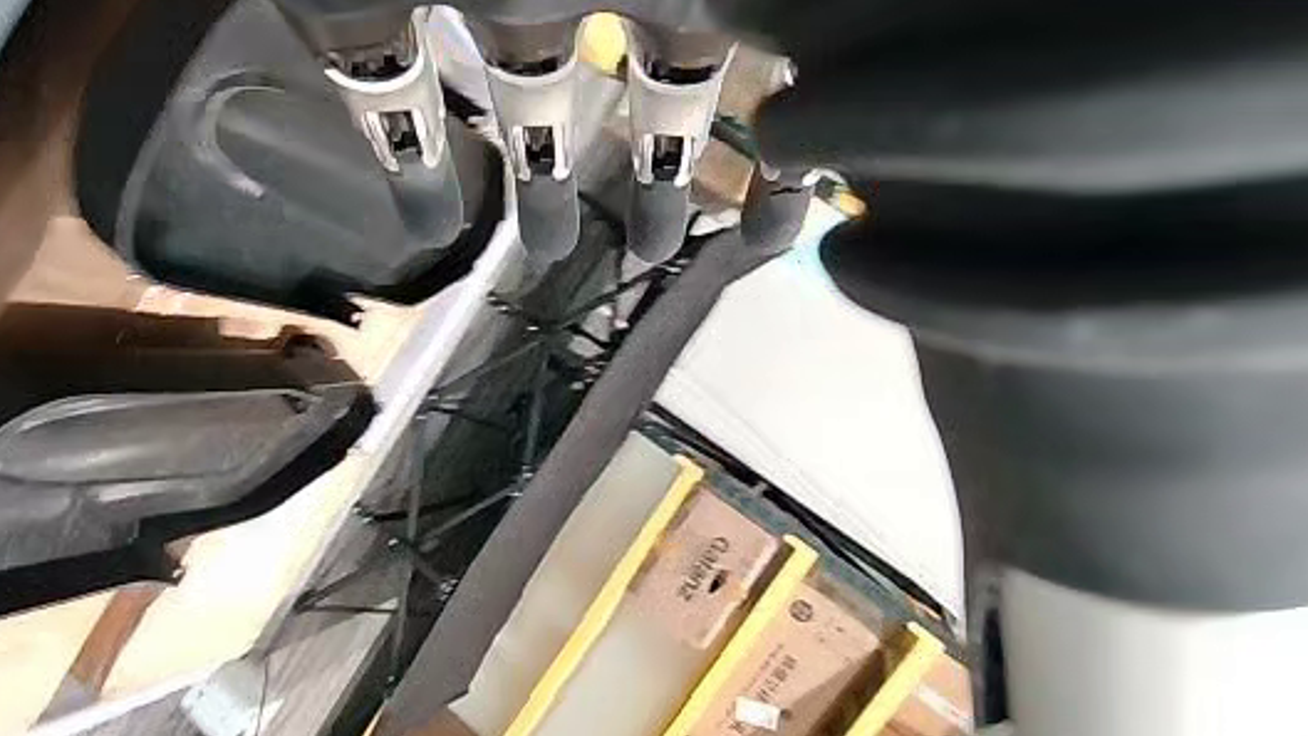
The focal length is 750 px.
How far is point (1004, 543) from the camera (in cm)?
6.4
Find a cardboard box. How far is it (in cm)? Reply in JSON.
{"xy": [714, 551], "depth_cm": 200.8}
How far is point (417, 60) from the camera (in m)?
0.111
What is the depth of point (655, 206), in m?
0.184
